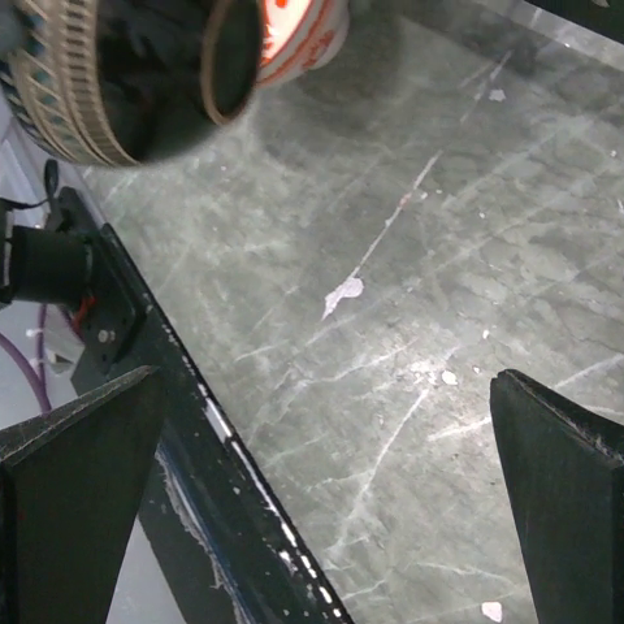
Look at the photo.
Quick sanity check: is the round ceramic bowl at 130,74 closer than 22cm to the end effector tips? yes
